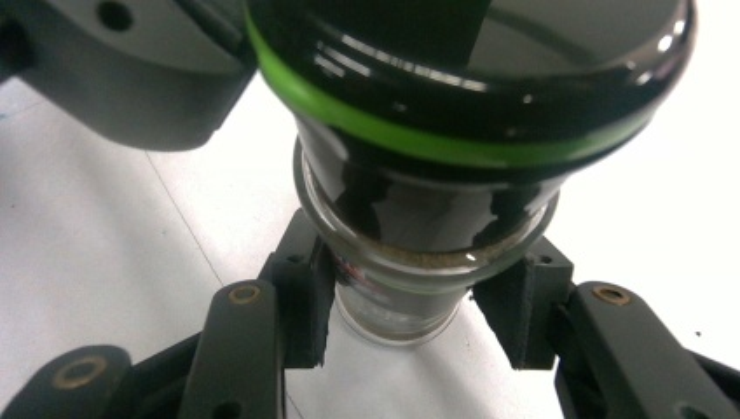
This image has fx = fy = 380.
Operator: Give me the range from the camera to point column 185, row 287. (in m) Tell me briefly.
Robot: The depth is 0.128 metres.
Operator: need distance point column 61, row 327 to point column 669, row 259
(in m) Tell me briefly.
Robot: Just about 0.208 metres.
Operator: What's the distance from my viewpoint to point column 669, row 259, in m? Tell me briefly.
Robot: Somewhere near 0.134 metres.
